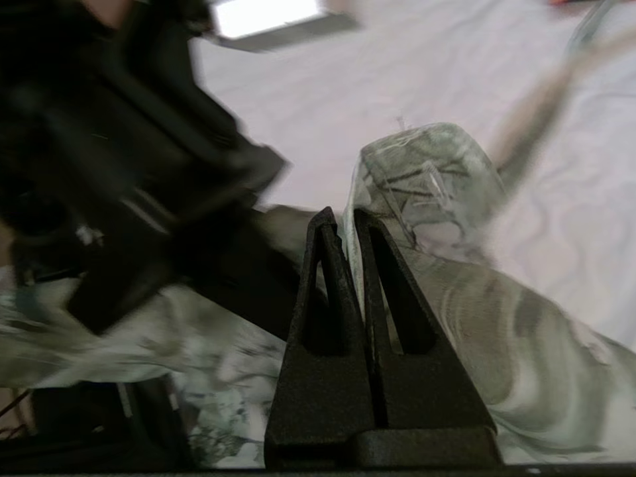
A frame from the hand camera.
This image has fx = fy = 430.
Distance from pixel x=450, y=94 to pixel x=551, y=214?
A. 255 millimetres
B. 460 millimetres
A
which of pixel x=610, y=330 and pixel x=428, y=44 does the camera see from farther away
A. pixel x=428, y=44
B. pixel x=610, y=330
A
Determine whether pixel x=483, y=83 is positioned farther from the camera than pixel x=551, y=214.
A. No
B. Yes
B
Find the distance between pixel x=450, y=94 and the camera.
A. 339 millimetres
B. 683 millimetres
B
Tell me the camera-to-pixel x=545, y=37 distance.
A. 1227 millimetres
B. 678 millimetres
B
